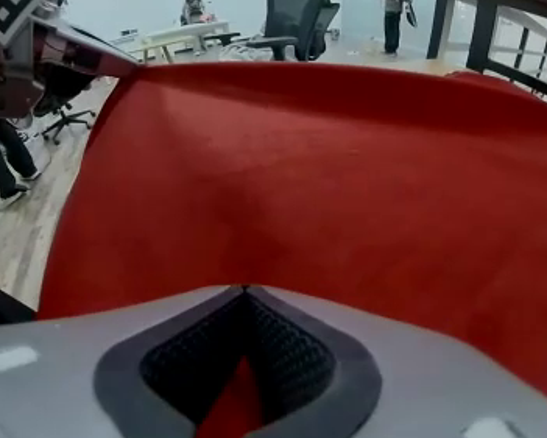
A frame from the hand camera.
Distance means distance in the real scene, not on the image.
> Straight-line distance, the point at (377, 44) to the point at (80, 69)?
Just about 539.7 cm.
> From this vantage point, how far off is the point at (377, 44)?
Somewhere near 375.6 cm.
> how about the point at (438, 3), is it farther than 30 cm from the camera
Yes
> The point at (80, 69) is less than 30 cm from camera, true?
Yes
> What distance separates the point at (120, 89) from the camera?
Around 22.0 cm.
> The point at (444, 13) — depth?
The depth is 47.3 cm.
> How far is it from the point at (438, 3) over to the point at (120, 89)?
That's roughly 89.2 cm.
